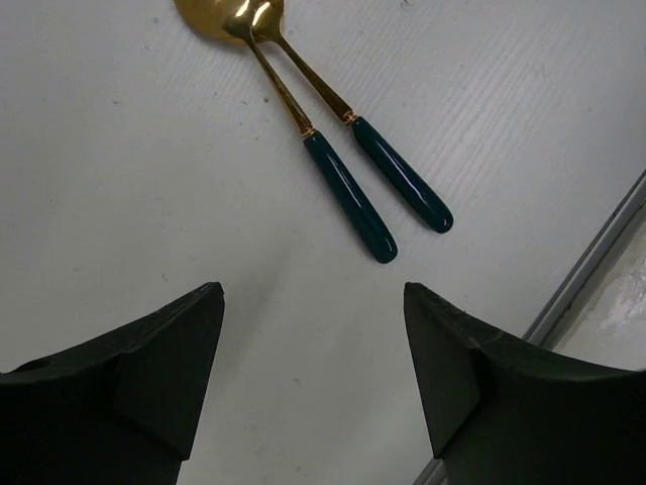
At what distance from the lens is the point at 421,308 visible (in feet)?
0.392

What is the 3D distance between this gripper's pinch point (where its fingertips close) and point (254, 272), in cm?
8.1

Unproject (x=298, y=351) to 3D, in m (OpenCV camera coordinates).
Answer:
(-0.017, 0.062, 0.238)

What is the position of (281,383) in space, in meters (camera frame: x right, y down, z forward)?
(-0.028, 0.083, 0.242)

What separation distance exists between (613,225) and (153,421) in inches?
10.86

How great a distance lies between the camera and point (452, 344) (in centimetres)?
9.1

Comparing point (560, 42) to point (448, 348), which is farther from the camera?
point (560, 42)

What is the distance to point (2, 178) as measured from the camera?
7.66 inches

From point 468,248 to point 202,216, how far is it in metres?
0.155

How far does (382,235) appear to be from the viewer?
218 millimetres

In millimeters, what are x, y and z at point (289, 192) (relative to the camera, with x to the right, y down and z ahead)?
(-20, -30, 215)

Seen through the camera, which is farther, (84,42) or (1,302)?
(1,302)

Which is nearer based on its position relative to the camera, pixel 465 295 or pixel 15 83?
pixel 15 83

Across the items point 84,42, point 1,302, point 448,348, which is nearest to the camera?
point 448,348

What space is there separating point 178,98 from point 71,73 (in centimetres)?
5.0

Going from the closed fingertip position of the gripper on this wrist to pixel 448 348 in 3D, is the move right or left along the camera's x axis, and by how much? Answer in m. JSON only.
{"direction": "right", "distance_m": 0.035}

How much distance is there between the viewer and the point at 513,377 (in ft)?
0.204

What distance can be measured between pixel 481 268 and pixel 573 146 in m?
0.089

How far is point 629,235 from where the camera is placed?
0.249 meters

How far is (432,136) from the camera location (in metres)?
0.219

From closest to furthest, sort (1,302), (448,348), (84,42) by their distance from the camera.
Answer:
1. (448,348)
2. (84,42)
3. (1,302)

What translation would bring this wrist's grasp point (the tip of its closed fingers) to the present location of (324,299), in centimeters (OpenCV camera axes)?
(0.5, 1.4, 8.3)

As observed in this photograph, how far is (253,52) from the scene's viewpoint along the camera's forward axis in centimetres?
19.2

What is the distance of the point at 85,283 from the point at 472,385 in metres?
0.208

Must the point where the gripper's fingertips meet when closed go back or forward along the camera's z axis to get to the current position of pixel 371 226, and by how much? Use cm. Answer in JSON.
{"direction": "forward", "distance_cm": 6.6}

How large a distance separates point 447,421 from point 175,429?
2.77 inches

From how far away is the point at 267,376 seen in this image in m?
0.240
